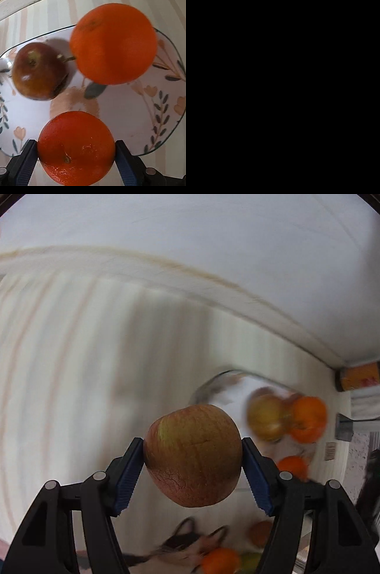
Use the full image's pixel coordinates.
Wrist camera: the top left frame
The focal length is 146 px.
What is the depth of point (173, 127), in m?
0.118
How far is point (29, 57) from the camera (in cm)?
13.2
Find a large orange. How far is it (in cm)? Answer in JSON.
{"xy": [114, 43], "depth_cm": 9.6}
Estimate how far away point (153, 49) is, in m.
0.104
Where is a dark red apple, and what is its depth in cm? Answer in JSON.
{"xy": [38, 70], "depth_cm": 13.2}
